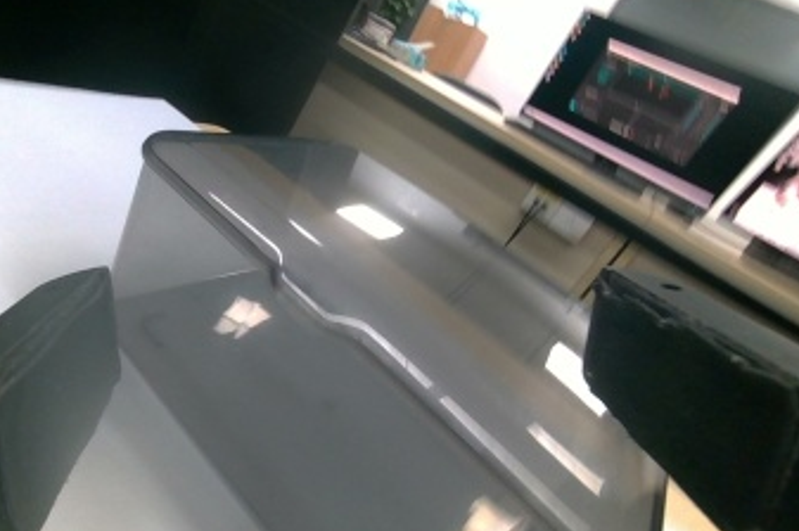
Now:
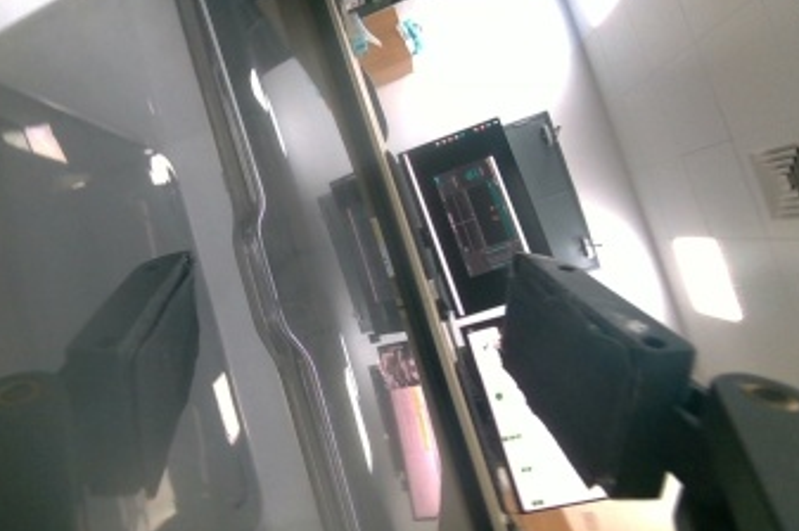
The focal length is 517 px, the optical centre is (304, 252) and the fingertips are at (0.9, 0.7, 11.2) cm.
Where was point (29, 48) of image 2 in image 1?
[134, 263]
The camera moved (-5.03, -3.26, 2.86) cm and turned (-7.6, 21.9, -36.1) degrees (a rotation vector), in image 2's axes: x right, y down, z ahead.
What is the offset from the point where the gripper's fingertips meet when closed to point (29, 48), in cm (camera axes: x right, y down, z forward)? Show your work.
Match in image 1: (134, 263)
Lens distortion: small
Corrected for the turn = (134, 263) rotated by (7.6, -21.9, 36.1) degrees = (-63, -7)
Shift in x = -63 - 29 = -92 px
Pixels from centre = -63 - 304 = -367 px
Depth = (focal length * move right - pixels from centre * move ahead) / shift = (517 * (-5.03) - (-367) * 2.86) / (-92) = (-2600.51 - (-1049.62)) / (-92) = -1550.89 / (-92) = 16.9 cm
Right of the camera = (x - centre x) * depth / focal length = (29 - 304) * 16.9 / 517 = -9.0 cm
Down from the camera = (y - centre y) * depth / focal length = (48 - 252) * 16.9 / 517 = -6.7 cm
From the fingertips = (right, down, depth) - fingertips = (-9.0, -6.7, 16.9) - (0.9, 0.7, 11.2) = (-9.9, -7.4, 5.7) cm
Would closing now pinch that exact spot? no
